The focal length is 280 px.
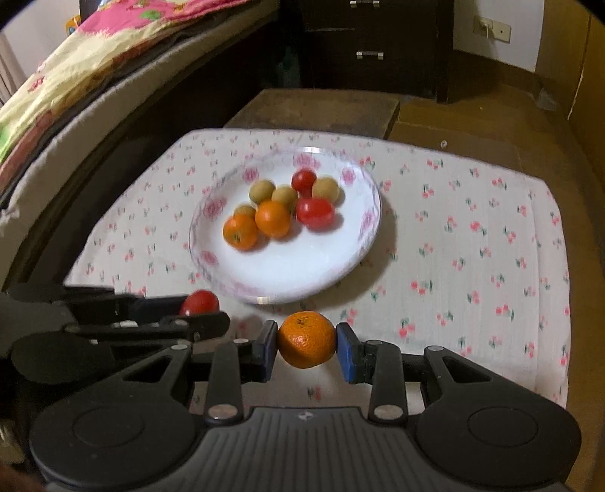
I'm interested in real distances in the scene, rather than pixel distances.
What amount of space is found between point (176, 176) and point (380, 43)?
31.49 inches

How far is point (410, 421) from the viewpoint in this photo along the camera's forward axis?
0.06 meters

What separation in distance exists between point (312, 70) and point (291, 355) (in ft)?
3.45

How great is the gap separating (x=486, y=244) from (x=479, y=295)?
0.183 feet

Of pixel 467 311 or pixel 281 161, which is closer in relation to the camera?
pixel 467 311

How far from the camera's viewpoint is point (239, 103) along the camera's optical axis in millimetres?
664

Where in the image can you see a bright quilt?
(93, 49)

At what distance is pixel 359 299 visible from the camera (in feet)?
0.76

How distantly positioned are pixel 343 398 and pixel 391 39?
98.1 cm

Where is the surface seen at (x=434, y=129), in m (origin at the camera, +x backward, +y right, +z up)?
(-0.733, 0.399, 0.414)

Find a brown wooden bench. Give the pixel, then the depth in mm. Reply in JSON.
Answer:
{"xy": [313, 110], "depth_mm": 420}

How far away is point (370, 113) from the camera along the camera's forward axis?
0.39 m

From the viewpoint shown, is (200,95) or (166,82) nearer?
(166,82)

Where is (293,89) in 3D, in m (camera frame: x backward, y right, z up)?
(-0.477, -0.023, 0.340)

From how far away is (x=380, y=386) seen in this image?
2.71 inches

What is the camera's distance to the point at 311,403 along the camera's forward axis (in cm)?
19.7

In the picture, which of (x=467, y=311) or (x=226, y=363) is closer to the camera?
(x=226, y=363)

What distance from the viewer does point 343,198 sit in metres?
0.28

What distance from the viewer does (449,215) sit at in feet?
0.84
